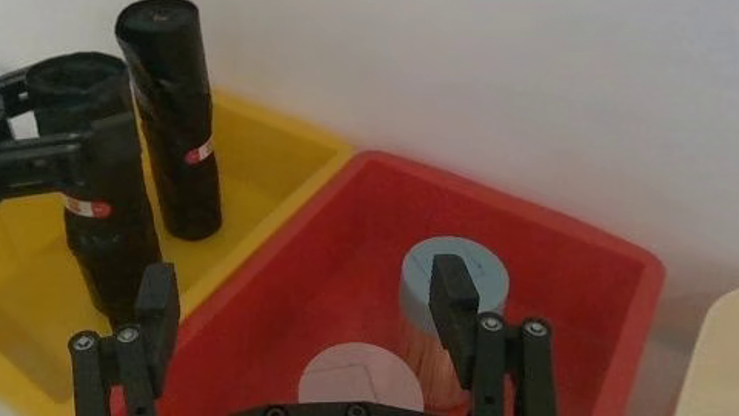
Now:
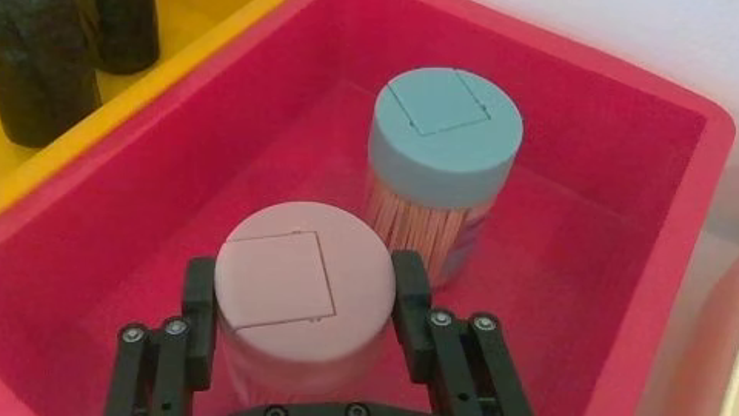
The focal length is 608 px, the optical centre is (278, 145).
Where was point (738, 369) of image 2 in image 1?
out of view
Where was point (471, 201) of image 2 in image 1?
hidden
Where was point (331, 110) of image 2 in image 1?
[362, 264]
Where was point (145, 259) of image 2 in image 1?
[229, 393]
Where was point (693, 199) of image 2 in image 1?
[637, 327]
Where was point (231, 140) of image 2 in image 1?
[290, 295]
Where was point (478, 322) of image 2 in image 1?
on the gripper
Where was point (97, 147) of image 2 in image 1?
[203, 307]
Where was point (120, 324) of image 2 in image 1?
out of view
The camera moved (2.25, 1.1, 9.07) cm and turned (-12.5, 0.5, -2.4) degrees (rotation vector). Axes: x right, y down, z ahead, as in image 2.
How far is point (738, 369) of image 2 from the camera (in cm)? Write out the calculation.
In image 1: out of view, so can't triangulate
Depth ≈ 15.3 cm
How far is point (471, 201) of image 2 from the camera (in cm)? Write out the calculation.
In image 1: hidden, so can't triangulate
Depth ≈ 20.1 cm
